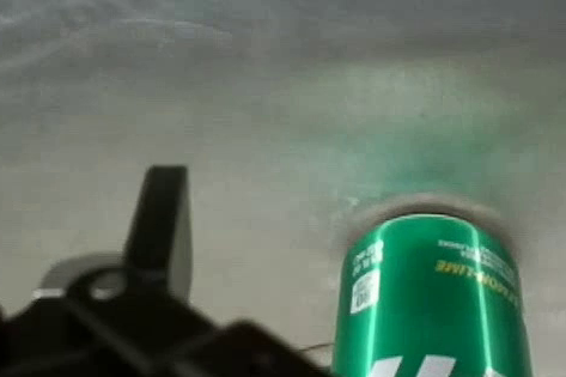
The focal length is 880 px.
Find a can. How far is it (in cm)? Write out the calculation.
Position in the image: (430, 304)
Endpoints: (339, 303), (521, 287)
Size in pixels = sqrt((521 - 339)^2 + (303 - 287)^2) = 183 px
Real size ≈ 4.9 cm
Distance from the camera = focal length * real size / size in pixels = 880 * 4.9 / 183 = 23.6 cm
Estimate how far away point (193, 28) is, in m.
0.237
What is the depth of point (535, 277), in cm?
26.8
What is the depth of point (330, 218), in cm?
26.6
